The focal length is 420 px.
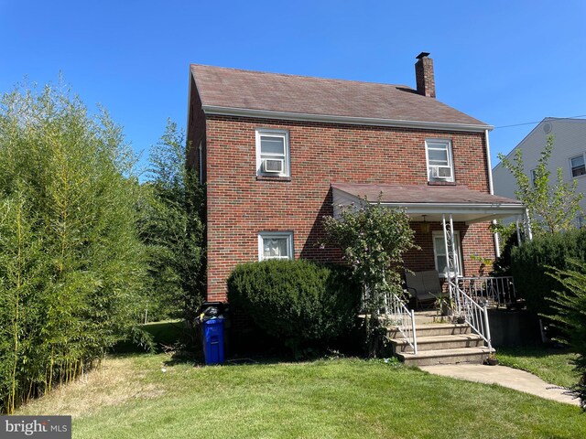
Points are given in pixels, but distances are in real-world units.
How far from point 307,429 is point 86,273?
178 inches

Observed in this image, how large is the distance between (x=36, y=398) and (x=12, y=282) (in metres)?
2.25

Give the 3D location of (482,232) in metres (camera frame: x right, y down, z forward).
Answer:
(5.57, 0.39, 12.46)

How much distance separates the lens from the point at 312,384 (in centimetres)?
653

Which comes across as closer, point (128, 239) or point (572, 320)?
point (572, 320)

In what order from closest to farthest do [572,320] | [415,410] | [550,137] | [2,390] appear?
[572,320], [415,410], [2,390], [550,137]

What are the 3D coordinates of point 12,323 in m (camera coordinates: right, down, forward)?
(-3.96, 1.47, 5.97)

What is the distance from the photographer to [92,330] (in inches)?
292

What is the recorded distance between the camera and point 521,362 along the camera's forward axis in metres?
7.66

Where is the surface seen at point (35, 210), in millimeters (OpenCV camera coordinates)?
(-4257, -144, 6992)

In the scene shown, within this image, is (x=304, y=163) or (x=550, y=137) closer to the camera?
(x=304, y=163)

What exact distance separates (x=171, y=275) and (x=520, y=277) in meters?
7.88

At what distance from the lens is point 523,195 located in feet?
41.2

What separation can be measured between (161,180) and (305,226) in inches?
163

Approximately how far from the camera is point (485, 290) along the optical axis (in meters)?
10.6

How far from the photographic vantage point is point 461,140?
1290 cm

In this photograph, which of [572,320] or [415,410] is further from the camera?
[415,410]

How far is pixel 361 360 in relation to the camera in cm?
809

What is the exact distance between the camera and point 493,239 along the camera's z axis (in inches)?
495

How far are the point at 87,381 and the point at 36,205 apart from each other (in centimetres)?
326

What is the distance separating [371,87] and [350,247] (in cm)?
936

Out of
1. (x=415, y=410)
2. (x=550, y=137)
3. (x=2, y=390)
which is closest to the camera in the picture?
(x=415, y=410)

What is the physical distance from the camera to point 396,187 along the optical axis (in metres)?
11.5
